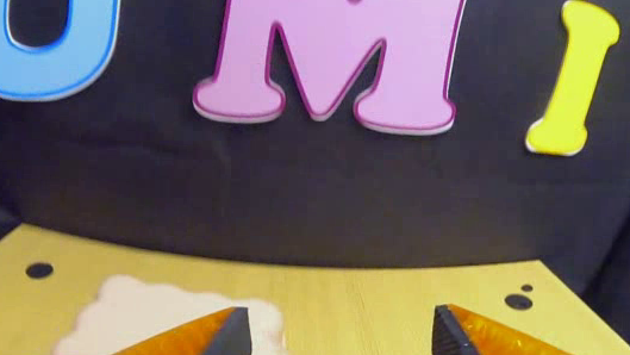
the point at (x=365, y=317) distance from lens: 0.583 metres
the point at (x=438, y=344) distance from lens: 0.132 metres
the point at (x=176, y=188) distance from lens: 0.550 metres
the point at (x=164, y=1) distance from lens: 0.373 metres
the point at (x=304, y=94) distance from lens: 0.452 metres
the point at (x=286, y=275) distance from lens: 0.664 metres
